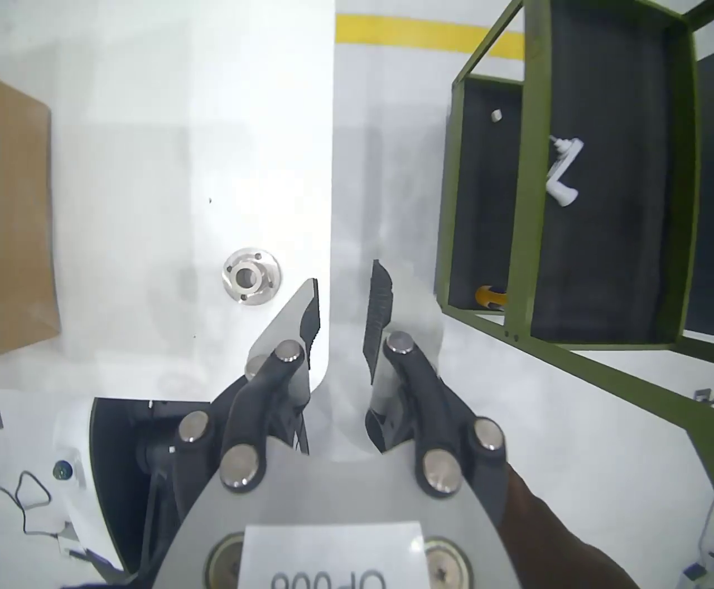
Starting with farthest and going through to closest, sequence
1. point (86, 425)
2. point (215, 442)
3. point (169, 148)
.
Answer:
point (86, 425), point (169, 148), point (215, 442)

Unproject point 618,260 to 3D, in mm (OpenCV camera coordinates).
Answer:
(524, -48, 477)

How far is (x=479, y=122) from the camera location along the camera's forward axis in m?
0.743

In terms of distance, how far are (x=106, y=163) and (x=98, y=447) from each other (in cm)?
67.3

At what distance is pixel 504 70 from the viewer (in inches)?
33.22

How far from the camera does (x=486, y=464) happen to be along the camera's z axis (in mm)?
62

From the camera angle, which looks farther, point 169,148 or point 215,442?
point 169,148

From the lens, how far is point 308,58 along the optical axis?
0.243 meters

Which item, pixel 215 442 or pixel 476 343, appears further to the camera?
pixel 476 343

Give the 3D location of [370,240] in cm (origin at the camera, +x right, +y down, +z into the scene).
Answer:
(7.5, -14.6, 88.3)

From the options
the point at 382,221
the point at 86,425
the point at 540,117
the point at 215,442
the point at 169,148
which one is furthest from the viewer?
the point at 382,221

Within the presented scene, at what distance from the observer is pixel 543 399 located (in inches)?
38.33

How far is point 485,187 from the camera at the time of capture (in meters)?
0.764

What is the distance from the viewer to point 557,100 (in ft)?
1.408

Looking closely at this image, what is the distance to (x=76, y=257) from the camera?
257mm

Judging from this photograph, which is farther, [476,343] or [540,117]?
[476,343]

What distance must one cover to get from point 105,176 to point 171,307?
0.466ft

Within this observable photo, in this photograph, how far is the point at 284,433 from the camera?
7.6 centimetres

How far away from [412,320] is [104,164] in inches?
12.92

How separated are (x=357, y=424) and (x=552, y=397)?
0.754 meters

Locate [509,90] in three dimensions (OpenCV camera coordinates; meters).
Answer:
(0.472, -0.566, 0.732)

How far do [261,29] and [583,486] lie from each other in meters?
1.720

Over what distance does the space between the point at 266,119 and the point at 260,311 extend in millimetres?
185
